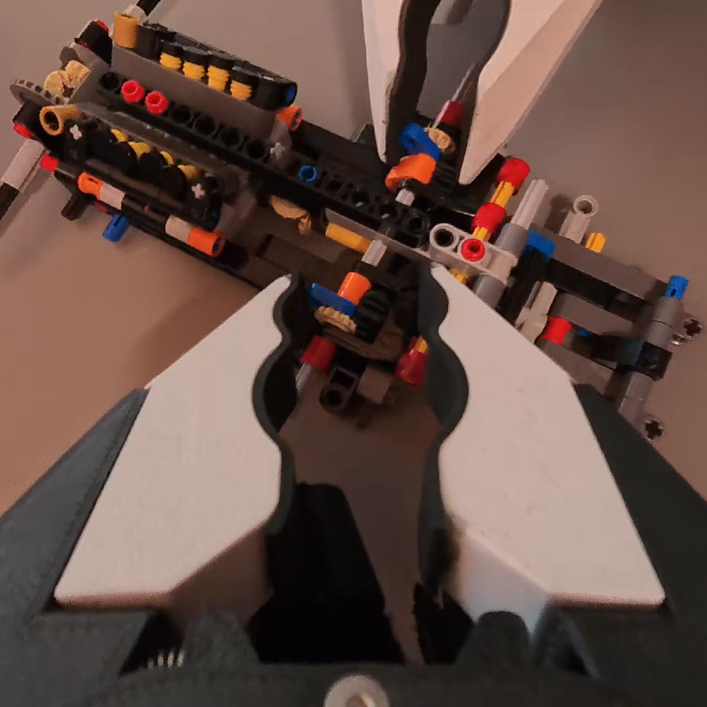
The distance separating the surface at (399, 34) and the surface at (377, 83) is roughly 1.3 centimeters.
The distance separating the surface at (6, 516) and the surface at (119, 236) is roughly 11.5 centimeters.
The distance separating the surface at (125, 171) and the surface at (520, 62) is roughly 11.1 centimeters.
The surface at (377, 83) is at a depth of 14.6 centimeters.
From the lens, the surface at (119, 236) is about 16.8 centimeters away.
